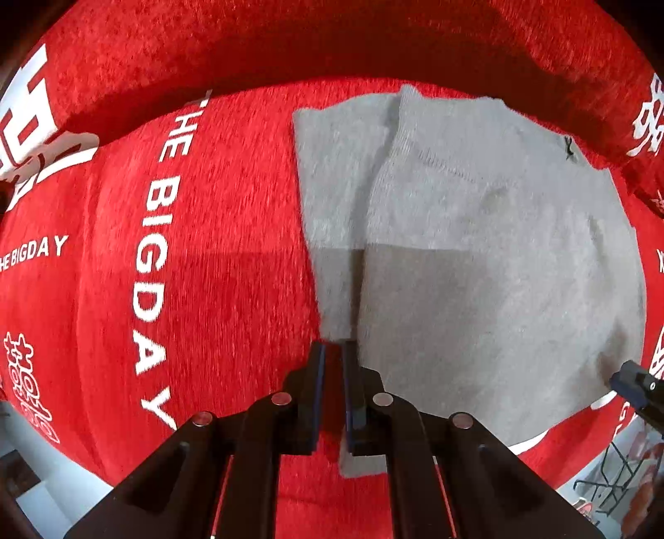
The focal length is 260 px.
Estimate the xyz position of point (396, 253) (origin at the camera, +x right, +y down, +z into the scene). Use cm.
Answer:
(4.0, -1.4, 15.0)

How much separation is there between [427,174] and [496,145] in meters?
0.09

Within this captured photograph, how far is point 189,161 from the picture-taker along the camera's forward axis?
200 millimetres

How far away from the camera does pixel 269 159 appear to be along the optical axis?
196 mm

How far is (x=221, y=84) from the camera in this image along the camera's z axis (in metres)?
0.20

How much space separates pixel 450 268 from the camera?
148 millimetres

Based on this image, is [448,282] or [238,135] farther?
[238,135]

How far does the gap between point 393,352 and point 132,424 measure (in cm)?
25.0

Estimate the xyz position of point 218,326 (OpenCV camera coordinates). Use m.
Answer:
(-0.082, 0.036, 0.175)

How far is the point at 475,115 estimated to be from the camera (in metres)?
0.17

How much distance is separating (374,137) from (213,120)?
168mm

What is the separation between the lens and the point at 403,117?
0.550ft

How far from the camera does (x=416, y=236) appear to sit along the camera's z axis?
6.04 inches

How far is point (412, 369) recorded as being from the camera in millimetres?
139

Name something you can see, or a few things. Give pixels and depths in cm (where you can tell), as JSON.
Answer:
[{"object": "grey garment", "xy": [477, 249], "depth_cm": 15.0}, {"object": "red plush cover", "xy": [233, 257], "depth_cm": 18.2}, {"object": "black wire rack", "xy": [614, 477]}]

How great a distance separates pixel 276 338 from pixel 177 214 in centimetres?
13.7
